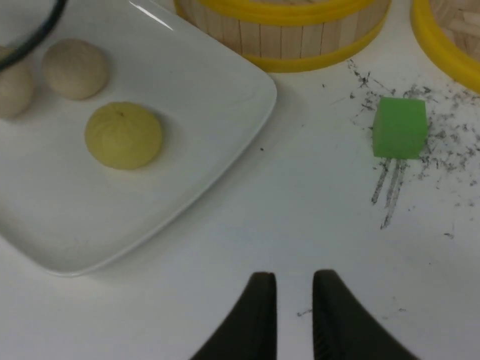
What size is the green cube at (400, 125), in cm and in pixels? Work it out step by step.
Actual size ≈ 4.8 cm
Opposite edges: (398, 158), (402, 98)
Size in the image = √((402 - 398)² + (158 - 98)²) = 60 px
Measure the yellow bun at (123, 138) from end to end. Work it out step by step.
Actual size ≈ 5.1 cm
Opposite edges: (123, 102), (123, 169)
Size in the image = 169 - 102 = 67 px
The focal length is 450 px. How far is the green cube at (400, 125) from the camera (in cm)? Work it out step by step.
Depth = focal length × actual size / size in the image = 450 × 4.8 / 60 = 36.0 cm
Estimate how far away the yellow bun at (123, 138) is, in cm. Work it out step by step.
Depth = focal length × actual size / size in the image = 450 × 5.1 / 67 = 34.3 cm
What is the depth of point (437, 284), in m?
0.32
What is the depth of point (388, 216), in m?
0.35
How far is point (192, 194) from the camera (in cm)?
34.6
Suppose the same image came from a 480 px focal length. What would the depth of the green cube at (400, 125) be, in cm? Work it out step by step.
Depth = focal length × actual size / size in the image = 480 × 4.8 / 60 = 38.4 cm
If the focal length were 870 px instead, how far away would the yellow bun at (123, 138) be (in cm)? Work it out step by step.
Depth = focal length × actual size / size in the image = 870 × 5.1 / 67 = 66.2 cm
